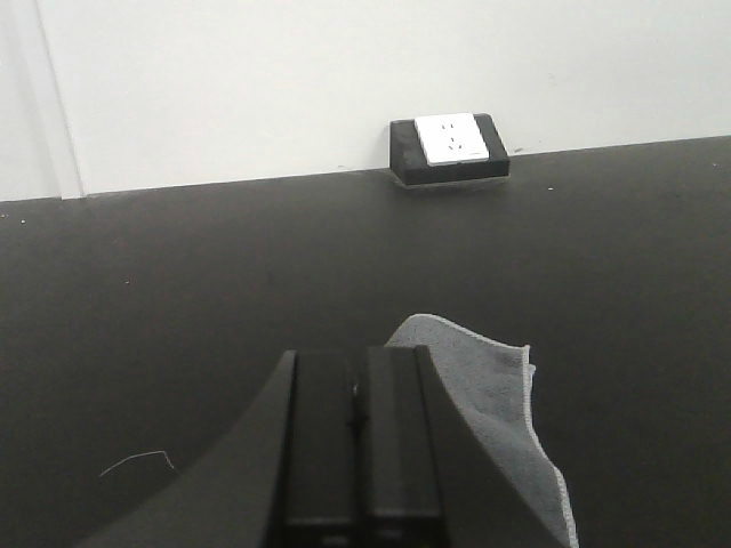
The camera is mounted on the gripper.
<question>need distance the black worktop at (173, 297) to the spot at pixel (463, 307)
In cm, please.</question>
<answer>25.1 cm</answer>
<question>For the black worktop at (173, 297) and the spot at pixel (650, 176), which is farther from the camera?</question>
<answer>The spot at pixel (650, 176)</answer>
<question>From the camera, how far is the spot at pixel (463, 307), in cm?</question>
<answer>46.5 cm</answer>
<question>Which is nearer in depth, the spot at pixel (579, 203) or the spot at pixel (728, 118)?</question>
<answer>The spot at pixel (579, 203)</answer>
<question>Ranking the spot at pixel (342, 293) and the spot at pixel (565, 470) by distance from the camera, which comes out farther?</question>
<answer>The spot at pixel (342, 293)</answer>
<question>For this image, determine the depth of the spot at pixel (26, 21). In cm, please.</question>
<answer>65.9 cm</answer>
